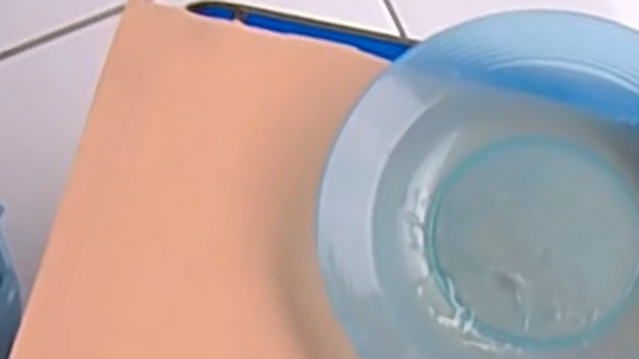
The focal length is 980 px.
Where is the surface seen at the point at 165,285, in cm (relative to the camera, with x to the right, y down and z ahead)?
(-4.8, 3.3, 30.8)

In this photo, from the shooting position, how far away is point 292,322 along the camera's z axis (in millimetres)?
304

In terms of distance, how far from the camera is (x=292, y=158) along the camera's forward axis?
1.037ft

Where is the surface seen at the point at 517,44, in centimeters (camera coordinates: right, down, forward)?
(6.2, -4.2, 30.4)

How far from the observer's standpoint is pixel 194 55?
12.86 inches

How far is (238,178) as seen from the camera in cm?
31.5

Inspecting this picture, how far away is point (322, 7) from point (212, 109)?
317 mm

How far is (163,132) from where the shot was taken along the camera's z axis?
31.7cm

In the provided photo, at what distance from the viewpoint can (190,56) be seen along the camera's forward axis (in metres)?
0.33

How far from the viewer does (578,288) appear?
29.7 centimetres

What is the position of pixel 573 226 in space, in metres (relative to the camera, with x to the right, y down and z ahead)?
(0.081, 0.015, 0.305)

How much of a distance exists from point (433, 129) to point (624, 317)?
0.08 m

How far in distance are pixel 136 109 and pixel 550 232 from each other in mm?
138

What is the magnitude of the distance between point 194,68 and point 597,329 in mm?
153

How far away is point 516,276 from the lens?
298 millimetres

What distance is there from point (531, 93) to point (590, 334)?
0.254ft

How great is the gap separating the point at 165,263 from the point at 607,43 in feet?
0.51

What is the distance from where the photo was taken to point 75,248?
0.31 m
